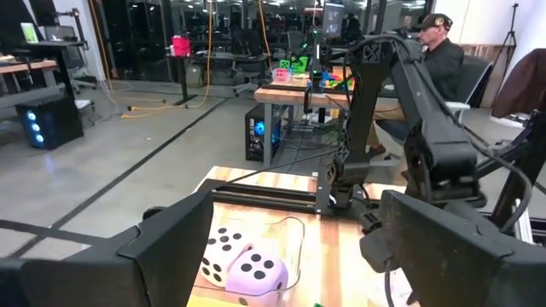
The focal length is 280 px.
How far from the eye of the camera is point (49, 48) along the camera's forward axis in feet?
10.37

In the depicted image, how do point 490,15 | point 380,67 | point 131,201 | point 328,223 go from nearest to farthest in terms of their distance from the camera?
1. point 380,67
2. point 328,223
3. point 131,201
4. point 490,15

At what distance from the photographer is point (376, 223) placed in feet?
1.55

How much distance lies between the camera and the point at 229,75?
471.6cm

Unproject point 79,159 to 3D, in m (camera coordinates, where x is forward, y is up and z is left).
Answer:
(2.669, -0.036, 1.900)

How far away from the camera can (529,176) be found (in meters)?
0.56

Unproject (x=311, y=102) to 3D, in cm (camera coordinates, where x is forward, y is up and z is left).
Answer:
(180.9, 34.9, -24.3)

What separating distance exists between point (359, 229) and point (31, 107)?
3268 millimetres

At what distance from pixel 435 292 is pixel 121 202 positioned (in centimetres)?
235.7

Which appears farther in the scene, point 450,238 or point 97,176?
point 97,176

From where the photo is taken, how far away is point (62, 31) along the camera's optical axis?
11.392 ft

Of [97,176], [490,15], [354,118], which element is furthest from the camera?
[490,15]

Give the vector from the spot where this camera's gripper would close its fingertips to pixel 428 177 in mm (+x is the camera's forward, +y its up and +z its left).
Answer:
(237, -8, -184)

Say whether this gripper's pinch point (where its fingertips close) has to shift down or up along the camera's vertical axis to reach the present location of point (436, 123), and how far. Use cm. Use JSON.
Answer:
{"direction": "up", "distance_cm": 6.3}

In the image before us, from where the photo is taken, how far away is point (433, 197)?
0.34 m

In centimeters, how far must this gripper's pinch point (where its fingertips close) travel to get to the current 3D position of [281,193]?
65.4

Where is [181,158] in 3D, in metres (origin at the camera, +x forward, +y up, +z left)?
(2.736, -0.020, 0.925)

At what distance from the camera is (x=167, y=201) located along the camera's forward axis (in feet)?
6.90

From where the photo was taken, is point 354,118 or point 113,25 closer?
point 354,118

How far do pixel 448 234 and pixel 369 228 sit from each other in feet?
1.40

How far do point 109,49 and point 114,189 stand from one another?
366.3 centimetres

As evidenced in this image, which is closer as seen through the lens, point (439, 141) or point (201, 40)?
point (439, 141)

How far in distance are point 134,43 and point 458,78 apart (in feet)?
15.85

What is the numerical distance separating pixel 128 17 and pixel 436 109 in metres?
5.37

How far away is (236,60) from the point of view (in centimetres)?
392.9

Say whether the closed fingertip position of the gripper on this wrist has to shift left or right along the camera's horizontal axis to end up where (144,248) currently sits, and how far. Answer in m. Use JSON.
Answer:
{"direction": "left", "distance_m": 0.039}

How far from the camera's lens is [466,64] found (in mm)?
1753
